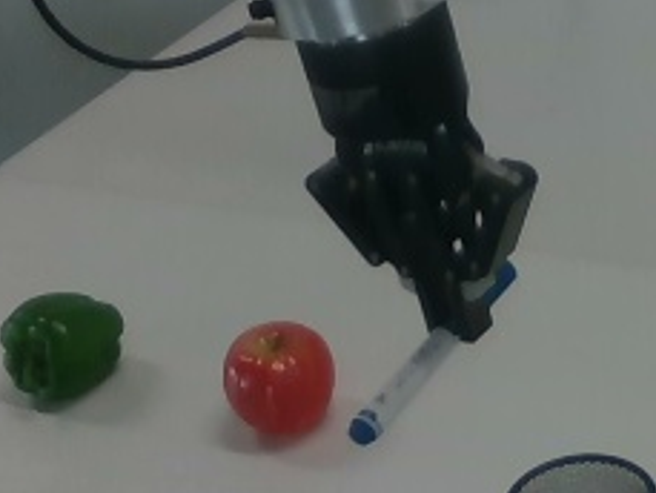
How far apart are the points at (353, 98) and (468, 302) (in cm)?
13.1
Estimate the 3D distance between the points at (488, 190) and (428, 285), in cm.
7.7
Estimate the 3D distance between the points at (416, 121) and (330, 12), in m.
0.067
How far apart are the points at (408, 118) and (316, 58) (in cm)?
5.0
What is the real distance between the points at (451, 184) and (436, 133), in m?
0.026
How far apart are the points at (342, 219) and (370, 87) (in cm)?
10.9
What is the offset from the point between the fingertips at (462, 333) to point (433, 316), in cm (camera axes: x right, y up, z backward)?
-1.4, 0.9, 1.1
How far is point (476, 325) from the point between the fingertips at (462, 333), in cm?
2.1
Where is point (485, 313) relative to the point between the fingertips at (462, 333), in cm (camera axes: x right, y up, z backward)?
1.2, 1.0, 1.6
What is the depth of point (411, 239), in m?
0.879
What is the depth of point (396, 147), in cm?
84.6
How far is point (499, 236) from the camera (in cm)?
84.2
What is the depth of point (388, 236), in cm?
87.5
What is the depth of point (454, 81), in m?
0.824
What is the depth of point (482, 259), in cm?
85.4
